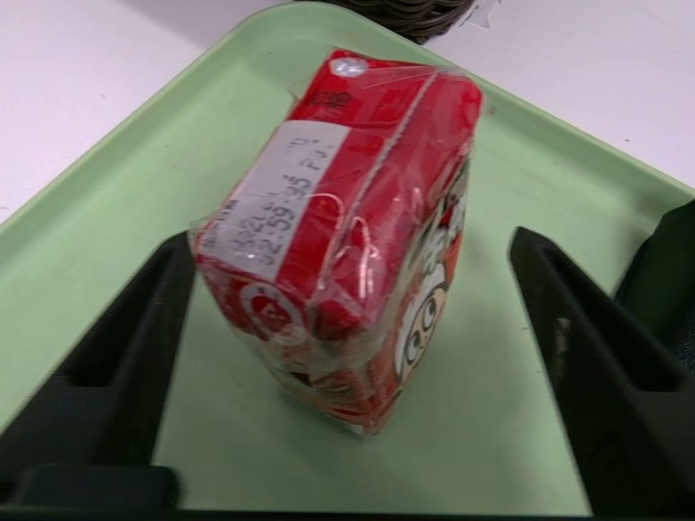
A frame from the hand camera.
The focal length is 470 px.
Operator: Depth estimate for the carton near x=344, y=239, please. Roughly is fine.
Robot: Approximately 6 cm
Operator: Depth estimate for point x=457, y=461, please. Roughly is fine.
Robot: Approximately 14 cm
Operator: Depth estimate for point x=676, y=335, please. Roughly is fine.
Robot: Approximately 13 cm
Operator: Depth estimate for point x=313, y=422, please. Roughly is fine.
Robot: Approximately 14 cm
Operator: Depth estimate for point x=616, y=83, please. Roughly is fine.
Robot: Approximately 21 cm
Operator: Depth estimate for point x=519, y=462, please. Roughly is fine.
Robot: Approximately 14 cm
